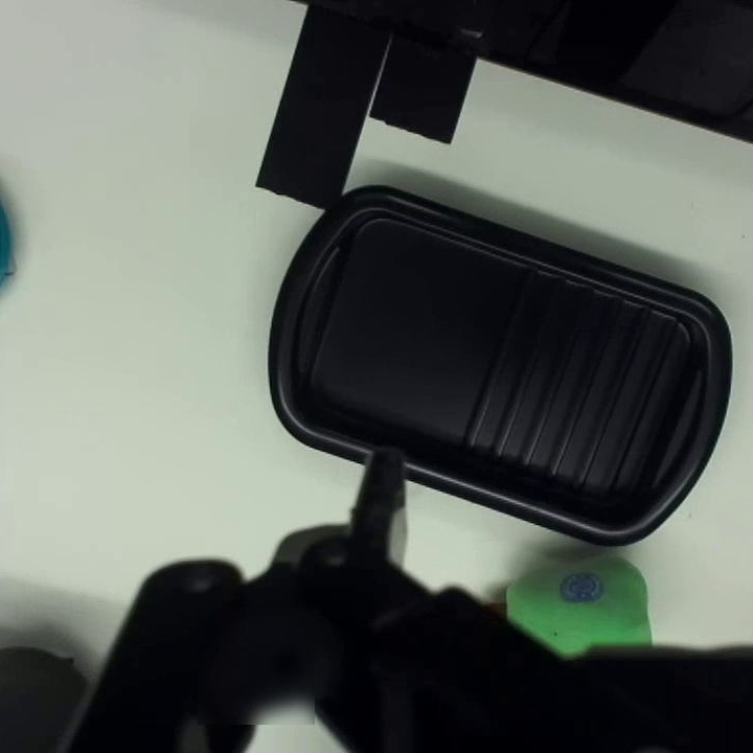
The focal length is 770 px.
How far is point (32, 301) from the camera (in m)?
0.47
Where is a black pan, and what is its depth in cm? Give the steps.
Position in the image: (405, 344)
Endpoints: (278, 292), (716, 442)
Size in the image = √((716 − 278)² + (442 − 292)²) = 463 px
Real size ≈ 26.4 cm
Distance from the camera = focal length × real size ÷ size in the image = 770 × 26.4 ÷ 463 = 43.9 cm
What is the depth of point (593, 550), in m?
0.47
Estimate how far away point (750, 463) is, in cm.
46.5
